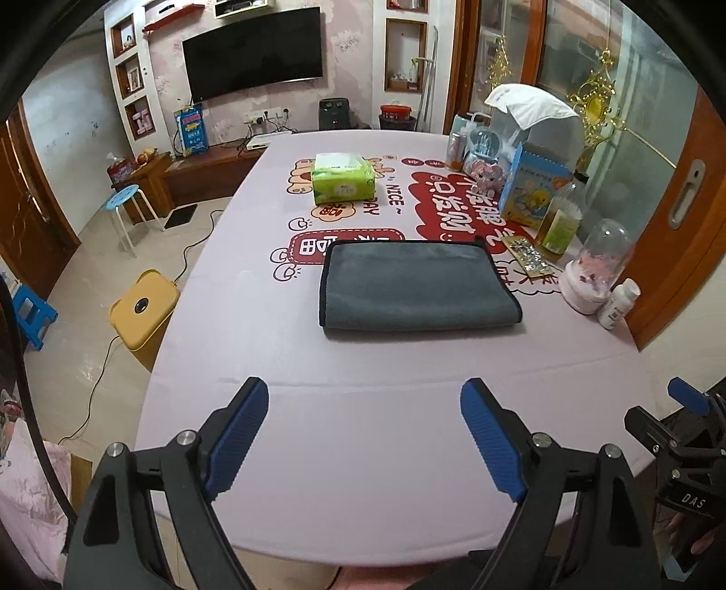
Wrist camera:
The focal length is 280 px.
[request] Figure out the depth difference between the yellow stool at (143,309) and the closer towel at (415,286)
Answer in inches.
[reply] 14.5 in
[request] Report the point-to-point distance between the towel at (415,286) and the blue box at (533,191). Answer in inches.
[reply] 14.6 in
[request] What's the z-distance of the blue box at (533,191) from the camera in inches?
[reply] 19.1 in
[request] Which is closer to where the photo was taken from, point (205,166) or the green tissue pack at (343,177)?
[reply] the green tissue pack at (343,177)
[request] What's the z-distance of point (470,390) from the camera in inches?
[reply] 4.1 in
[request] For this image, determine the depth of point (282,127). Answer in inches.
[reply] 75.1 in
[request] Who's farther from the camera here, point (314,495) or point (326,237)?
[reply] point (326,237)
